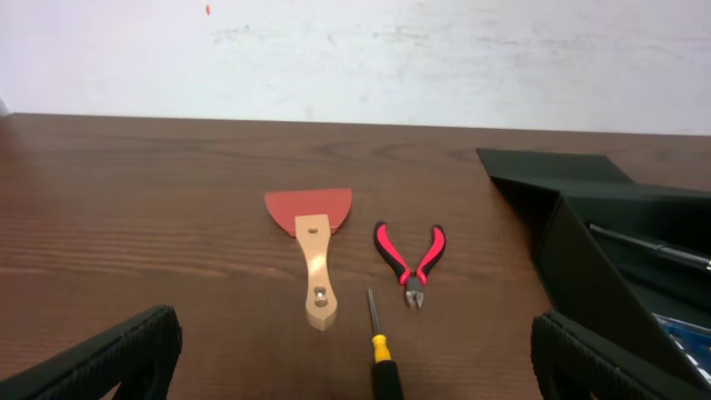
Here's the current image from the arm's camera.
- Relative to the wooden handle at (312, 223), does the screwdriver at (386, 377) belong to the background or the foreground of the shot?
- The foreground.
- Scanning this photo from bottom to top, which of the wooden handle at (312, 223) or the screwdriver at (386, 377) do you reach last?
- The wooden handle.
